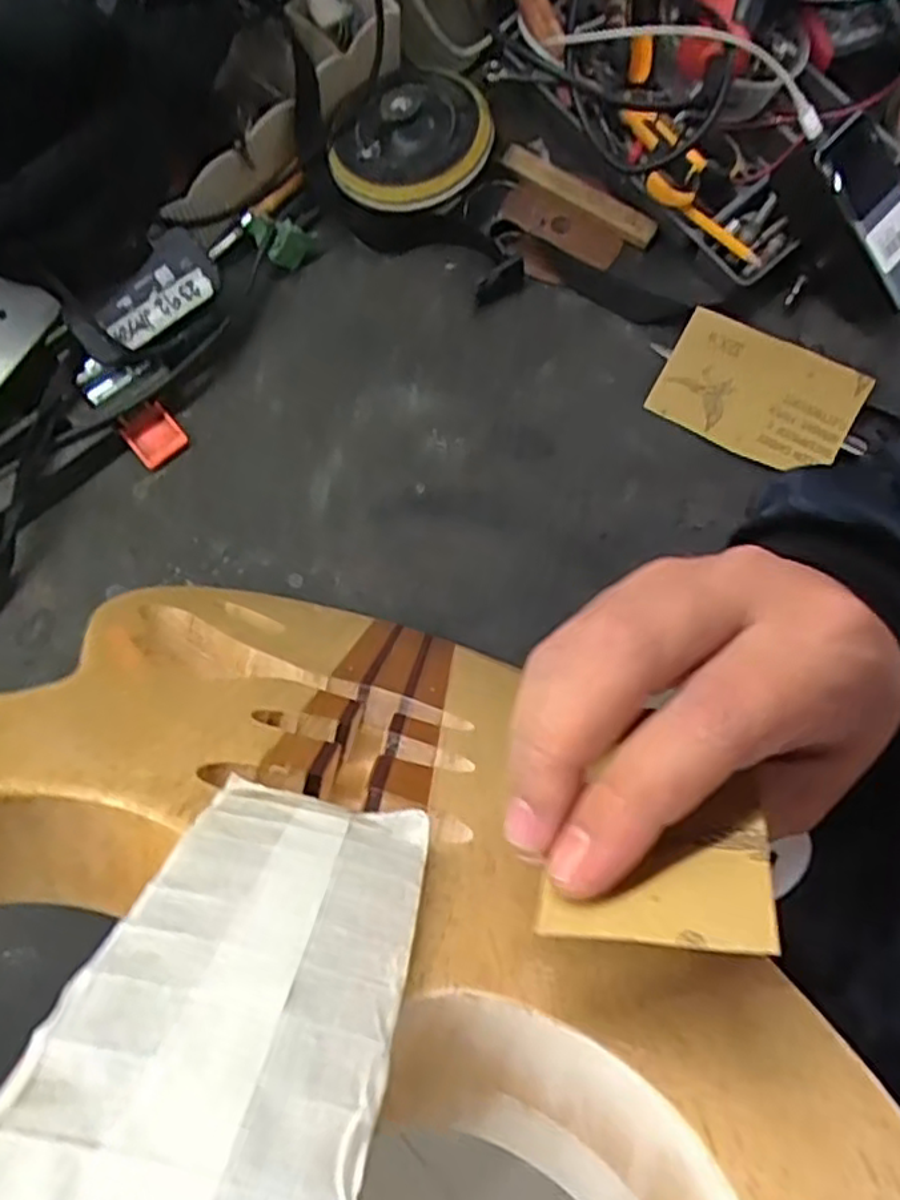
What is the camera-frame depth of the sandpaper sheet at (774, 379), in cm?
58.4
